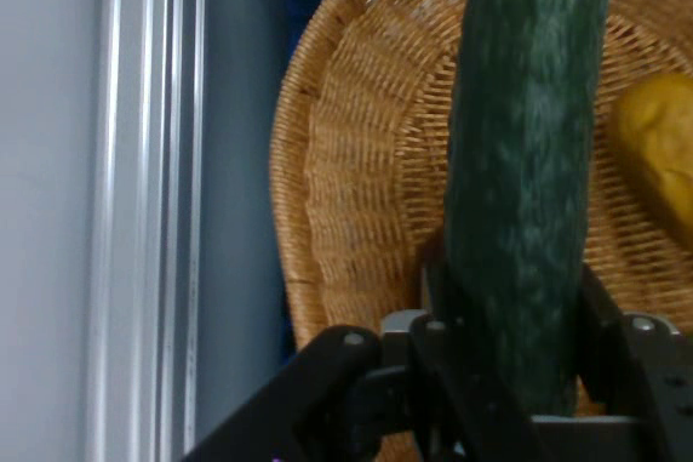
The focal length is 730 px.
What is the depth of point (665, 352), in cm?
12.3
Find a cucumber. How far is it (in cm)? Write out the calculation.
Pixel: (537, 6)
Opposite edges: (451, 137), (592, 148)
Span in the image = √((592 − 451)² + (148 − 137)²) = 141 px
Physical span ≈ 2.9 cm
Distance from the camera = focal length × physical span / span in the image = 730 × 2.9 / 141 = 15.0 cm
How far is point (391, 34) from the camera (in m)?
0.39
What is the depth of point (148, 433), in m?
0.54
